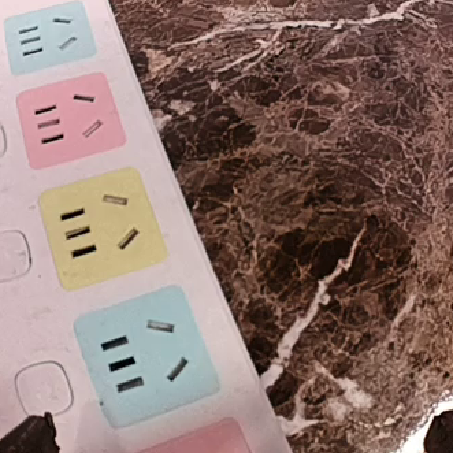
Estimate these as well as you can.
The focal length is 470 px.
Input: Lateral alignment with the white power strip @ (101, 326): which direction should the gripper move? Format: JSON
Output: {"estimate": "left"}
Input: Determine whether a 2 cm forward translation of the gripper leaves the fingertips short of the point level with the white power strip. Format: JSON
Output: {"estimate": true}
